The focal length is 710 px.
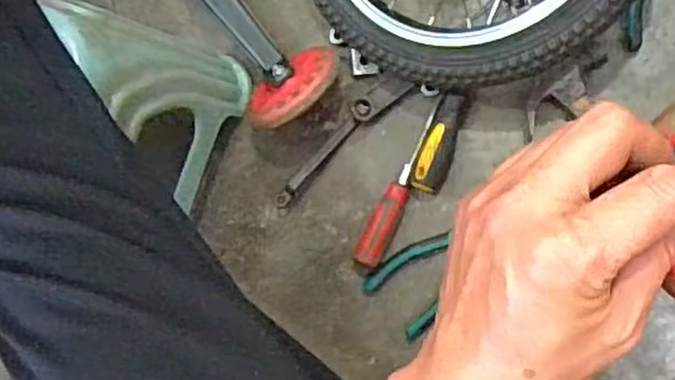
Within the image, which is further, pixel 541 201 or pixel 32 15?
pixel 32 15

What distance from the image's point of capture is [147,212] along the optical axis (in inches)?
18.39

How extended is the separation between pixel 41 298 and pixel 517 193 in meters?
0.308

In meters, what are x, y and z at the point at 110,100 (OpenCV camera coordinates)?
(-0.174, -0.068, 0.569)

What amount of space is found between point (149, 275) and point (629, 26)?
490 millimetres

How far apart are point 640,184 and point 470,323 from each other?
0.084 m

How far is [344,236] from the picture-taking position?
72.2 centimetres

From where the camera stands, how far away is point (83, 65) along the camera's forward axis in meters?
0.548

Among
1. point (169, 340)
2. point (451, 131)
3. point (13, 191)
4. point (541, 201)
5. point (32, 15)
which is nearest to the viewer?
point (541, 201)

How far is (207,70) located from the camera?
0.682 meters

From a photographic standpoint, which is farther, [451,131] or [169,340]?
[451,131]

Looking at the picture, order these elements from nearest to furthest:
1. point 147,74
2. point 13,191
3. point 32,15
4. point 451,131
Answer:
point 13,191 < point 32,15 < point 147,74 < point 451,131

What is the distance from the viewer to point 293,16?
2.453 ft

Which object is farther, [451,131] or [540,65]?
[451,131]

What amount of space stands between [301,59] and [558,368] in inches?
19.94

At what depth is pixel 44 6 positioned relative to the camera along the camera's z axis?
56.5cm

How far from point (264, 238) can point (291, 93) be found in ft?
0.520

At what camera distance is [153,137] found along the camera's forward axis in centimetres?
61.5

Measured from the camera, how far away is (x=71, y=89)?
50.8cm

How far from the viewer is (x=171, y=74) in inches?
24.32

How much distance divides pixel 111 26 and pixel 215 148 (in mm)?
186

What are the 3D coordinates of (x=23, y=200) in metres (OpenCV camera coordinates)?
(-0.196, 0.007, 0.465)

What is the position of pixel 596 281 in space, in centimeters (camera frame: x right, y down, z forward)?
(9.2, 3.2, 24.4)
